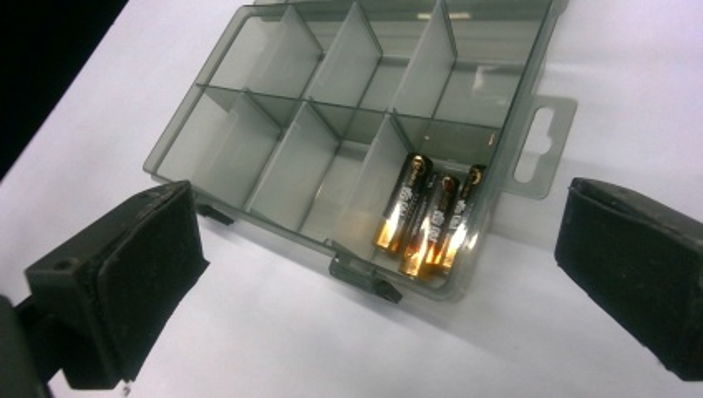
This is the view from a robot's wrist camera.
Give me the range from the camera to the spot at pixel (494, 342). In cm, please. 14.3 centimetres
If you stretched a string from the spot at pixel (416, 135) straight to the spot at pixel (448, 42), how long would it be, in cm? 6.0 centimetres
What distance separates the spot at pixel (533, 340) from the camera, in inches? 5.4 inches
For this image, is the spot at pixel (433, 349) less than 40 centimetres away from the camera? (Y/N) Y
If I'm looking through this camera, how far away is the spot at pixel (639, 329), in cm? 6.8 centimetres
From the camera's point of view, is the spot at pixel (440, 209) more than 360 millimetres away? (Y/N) N
